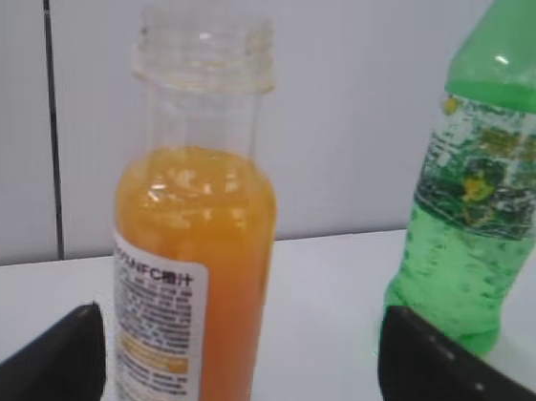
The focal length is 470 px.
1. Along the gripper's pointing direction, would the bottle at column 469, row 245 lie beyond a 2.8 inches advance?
yes
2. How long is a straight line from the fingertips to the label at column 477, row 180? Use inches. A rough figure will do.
6 inches, roughly.
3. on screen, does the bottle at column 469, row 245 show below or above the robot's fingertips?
In the frame, the bottle at column 469, row 245 is above the robot's fingertips.
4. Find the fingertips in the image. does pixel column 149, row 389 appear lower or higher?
In the image, pixel column 149, row 389 appears lower than the fingertips.
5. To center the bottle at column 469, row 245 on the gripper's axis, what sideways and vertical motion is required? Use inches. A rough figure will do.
It's 4 inches to the right and 1 inch down in the gripper's frame.
